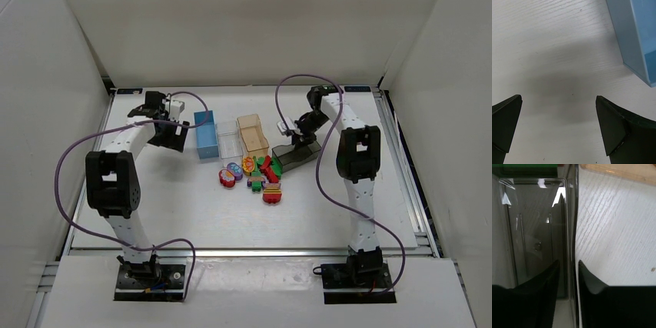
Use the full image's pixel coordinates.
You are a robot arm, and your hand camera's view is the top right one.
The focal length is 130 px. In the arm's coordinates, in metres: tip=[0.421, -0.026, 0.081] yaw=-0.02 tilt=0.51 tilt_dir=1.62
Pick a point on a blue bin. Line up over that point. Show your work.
Blue bin: pixel (647, 38)
Going straight down, the gripper lands at: (561, 78)
Gap right in the picture ≈ 0.119 m
Gap up in the picture ≈ 0.062 m
Picture right, in the arm's axes = (cos(yaw), sin(yaw)) = (cos(-0.02), sin(-0.02)) = (1.000, -0.020)
Picture up, in the arm's axes = (-sin(yaw), cos(yaw)) = (0.020, 1.000)
Move = gap right × picture right + gap up × picture up = 0.119 × (1.000, -0.020) + 0.062 × (0.020, 1.000) = (0.120, 0.060) m
Goal = tip + move = (0.421, -0.026) + (0.120, 0.060) = (0.541, 0.034) m
Length of the move = √(0.120² + 0.060²) = 0.134 m
Lined up before moving (within 0.02 m)? 0.134 ≥ 0.02, so no
